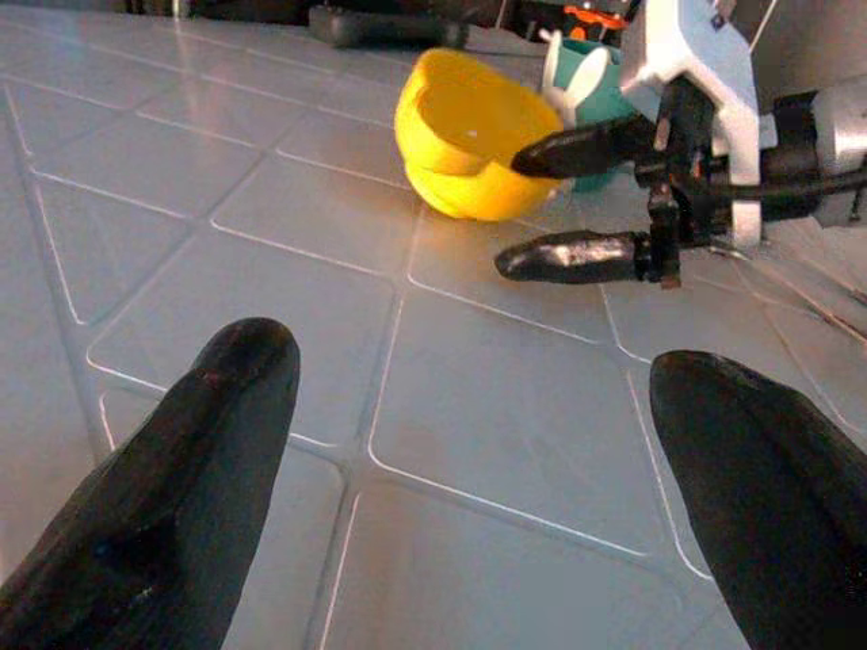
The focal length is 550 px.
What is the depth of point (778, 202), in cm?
21.8
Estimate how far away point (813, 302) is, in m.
0.341
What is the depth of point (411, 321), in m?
0.241
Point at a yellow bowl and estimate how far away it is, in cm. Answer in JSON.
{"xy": [469, 136], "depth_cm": 32.2}
